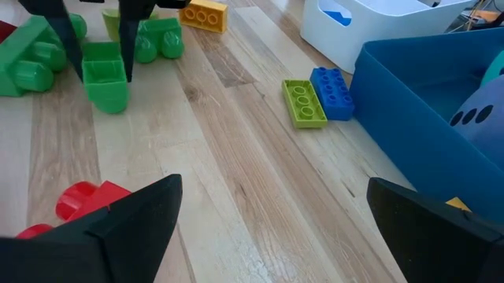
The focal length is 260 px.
If a card slides sideways across the lens and the small green brick at (302, 101) is still visible after the yellow brick at (203, 15) is hidden, which side did the card come from, right or left?
A: left
B: right
A

In a frame centered on the yellow brick at (203, 15) with image x pointing right, is the x coordinate of the small green brick at (302, 101) positive or negative?
A: positive
B: negative
A

